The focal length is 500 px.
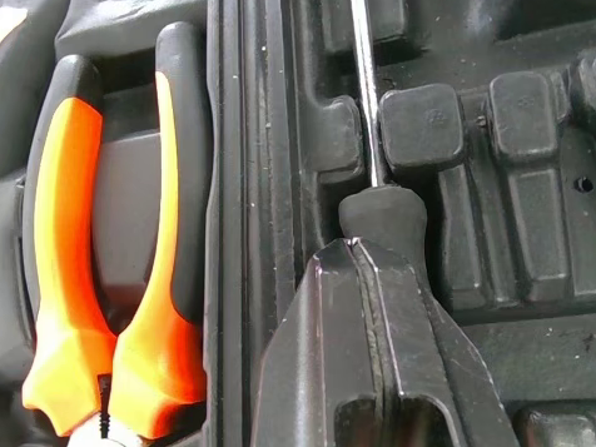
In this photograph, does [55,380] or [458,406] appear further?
[55,380]

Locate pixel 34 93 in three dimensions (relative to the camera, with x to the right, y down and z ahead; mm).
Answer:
(-77, -38, 148)

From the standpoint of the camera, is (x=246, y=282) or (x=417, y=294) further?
(x=246, y=282)

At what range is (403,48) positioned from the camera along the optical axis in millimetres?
129

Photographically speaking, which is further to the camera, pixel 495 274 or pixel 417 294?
pixel 495 274

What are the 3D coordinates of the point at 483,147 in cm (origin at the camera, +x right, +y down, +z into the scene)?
(4.0, -1.6, 10.6)

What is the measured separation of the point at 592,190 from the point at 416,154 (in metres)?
0.037

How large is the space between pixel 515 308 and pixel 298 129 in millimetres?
61

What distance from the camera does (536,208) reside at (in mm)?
98

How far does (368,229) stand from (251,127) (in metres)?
0.036

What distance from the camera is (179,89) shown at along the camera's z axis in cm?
12.4

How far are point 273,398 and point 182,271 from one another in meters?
0.057

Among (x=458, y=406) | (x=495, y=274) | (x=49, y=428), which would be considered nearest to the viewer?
(x=458, y=406)

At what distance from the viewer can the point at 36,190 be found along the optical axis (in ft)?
0.425

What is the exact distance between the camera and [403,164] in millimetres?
107

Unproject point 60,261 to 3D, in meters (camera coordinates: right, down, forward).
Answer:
(-0.058, 0.009, 0.123)

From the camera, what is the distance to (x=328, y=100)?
0.119 m

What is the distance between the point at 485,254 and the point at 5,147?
131 mm

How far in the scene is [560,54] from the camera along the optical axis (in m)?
0.120

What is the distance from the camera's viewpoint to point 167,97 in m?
0.124

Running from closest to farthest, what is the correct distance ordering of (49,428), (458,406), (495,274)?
(458,406) → (495,274) → (49,428)

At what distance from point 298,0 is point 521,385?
4.17 inches

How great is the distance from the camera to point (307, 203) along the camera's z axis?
4.34 inches
